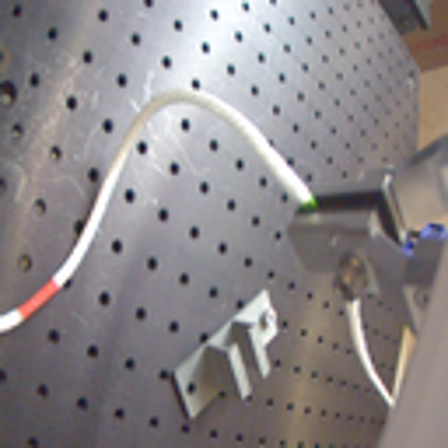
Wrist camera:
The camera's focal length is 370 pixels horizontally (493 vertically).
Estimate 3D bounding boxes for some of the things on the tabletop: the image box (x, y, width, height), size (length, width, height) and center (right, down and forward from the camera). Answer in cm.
1. gray metal bracket: [175, 290, 101, 130], [8.8, 3.7, 2.9], [1.1, 7.1, 24.8] cm

